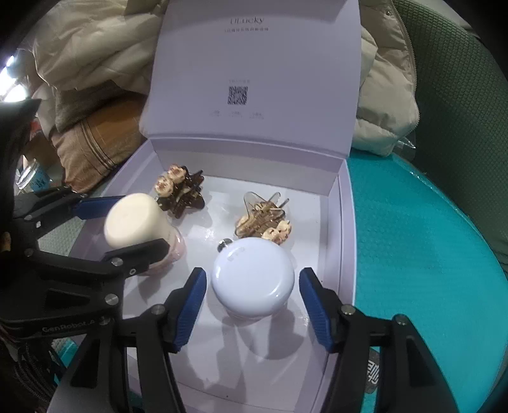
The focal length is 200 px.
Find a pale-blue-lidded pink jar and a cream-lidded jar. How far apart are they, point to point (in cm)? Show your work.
Pale-blue-lidded pink jar: pixel (252, 281), depth: about 10.0 cm
Cream-lidded jar: pixel (135, 221), depth: about 12.2 cm
Gap across the image: about 9.0 cm
Depth gap = 12.2 - 10.0 = 2.2 cm
Total distance = sqrt(gap across the image^2 + depth gap^2) = sqrt(9.0^2 + 2.2^2) = 9.3 cm
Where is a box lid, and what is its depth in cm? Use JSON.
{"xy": [254, 70], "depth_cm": 14.0}
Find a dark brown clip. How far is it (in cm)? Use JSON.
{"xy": [181, 191], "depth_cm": 17.9}
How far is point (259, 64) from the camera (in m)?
0.136
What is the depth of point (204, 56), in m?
0.140
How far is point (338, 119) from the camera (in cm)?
14.4
